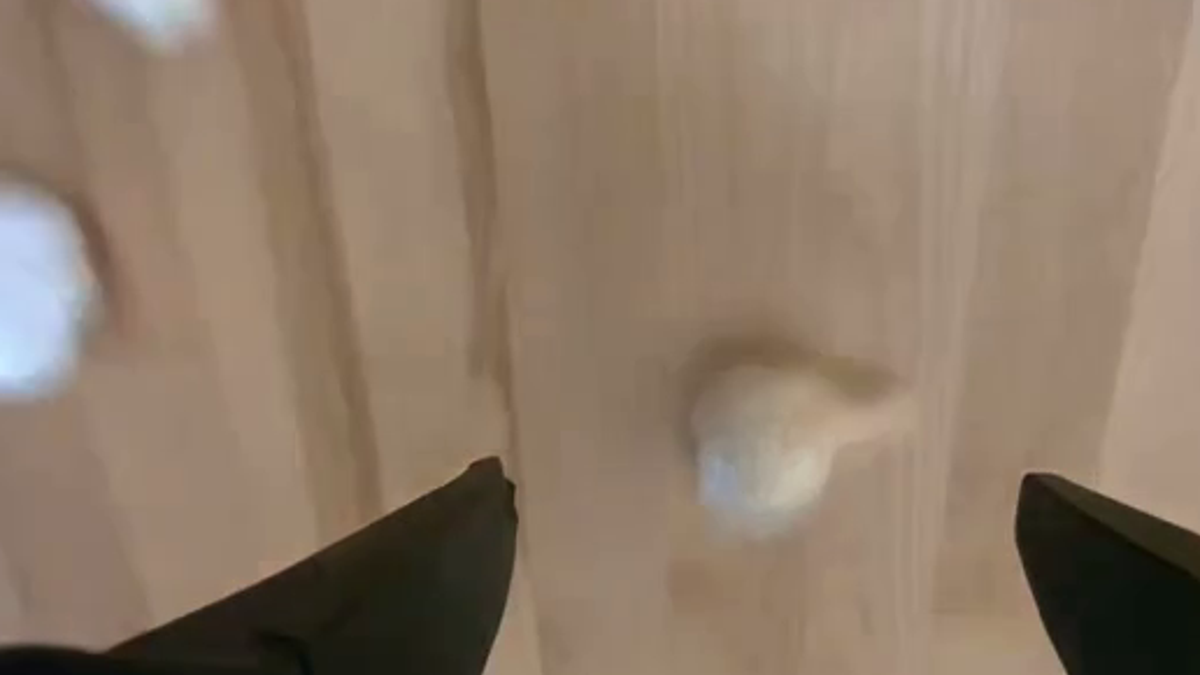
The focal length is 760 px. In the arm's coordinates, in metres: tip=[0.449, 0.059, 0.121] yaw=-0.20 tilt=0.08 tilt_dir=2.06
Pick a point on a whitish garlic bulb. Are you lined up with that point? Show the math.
Whitish garlic bulb: pixel (24, 268)
Spot straight below the gripper: (767, 315)
Offset right in the picture ≈ -0.195 m
Offset up in the picture ≈ 0.019 m
Picture right, in the arm's axes = (cos(yaw), sin(yaw)) = (cos(-0.20), sin(-0.20)) = (0.980, -0.199)
Picture up, in the arm's axes = (-sin(yaw), cos(yaw)) = (0.199, 0.980)
Move = offset right · picture right + offset up · picture up = -0.195 · (0.980, -0.199) + 0.019 · (0.199, 0.980) = (-0.187, 0.057) m
Target = tip + move = (0.449, 0.059) + (-0.187, 0.057) = (0.262, 0.116) m
Distance to move = √((-0.187)² + 0.057²) = 0.195 m
Lined up (within 0.02 m)? 0.195 ≥ 0.02, so no
